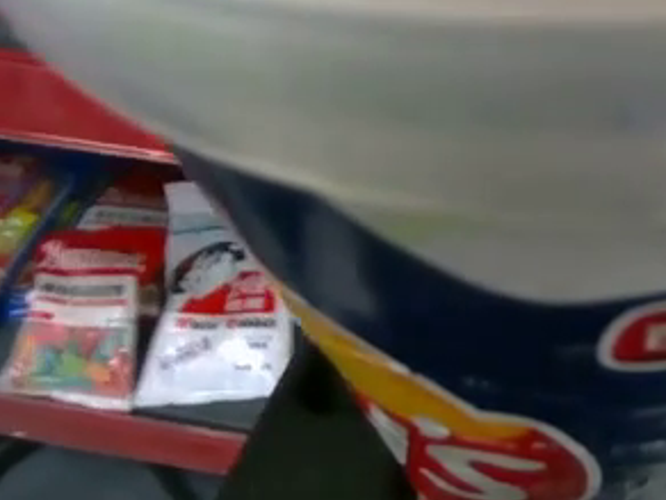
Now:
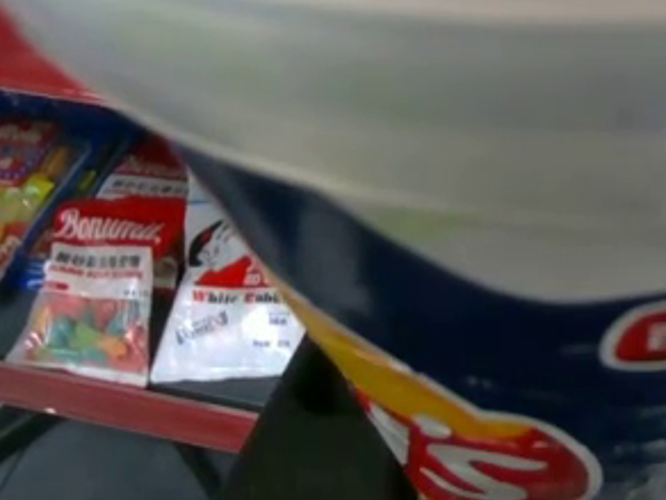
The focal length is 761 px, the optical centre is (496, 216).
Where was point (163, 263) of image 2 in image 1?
[146, 291]
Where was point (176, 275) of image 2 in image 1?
[159, 302]
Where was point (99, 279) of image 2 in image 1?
[83, 308]
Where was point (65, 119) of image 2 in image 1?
[46, 152]
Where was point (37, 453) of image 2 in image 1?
[15, 481]
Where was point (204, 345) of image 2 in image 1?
[187, 370]
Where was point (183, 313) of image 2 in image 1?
[166, 340]
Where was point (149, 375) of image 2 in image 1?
[133, 400]
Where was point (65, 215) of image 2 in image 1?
[47, 246]
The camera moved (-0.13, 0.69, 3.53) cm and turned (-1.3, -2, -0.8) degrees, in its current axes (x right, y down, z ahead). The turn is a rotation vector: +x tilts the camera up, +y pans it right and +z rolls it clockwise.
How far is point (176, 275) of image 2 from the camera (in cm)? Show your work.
Same point in image 1: (159, 302)
Lens distortion: small
Without the rotation = (159, 302) rotated by (1.3, 2, 0.8) degrees = (190, 279)
Shift in x = 190 - 176 = 14 px
Pixels from centre = 190 - 496 = -306 px
Depth = (focal length * move right - pixels from centre * move ahead) / shift = (761 * (-0.13) - (-306) * 3.53) / 14 = (-98.93 - (-1080.18)) / 14 = 981.25 / 14 = 70.1 cm
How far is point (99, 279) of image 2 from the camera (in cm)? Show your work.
Same point in image 1: (83, 308)
Lens distortion: small
Without the rotation = (83, 308) rotated by (1.3, 2, 0.8) degrees = (117, 284)
Shift in x = 117 - 99 = 18 px
Pixels from centre = 117 - 496 = -379 px
Depth = (focal length * move right - pixels from centre * move ahead) / shift = (761 * (-0.13) - (-379) * 3.53) / 18 = (-98.93 - (-1337.87)) / 18 = 1238.94 / 18 = 68.8 cm
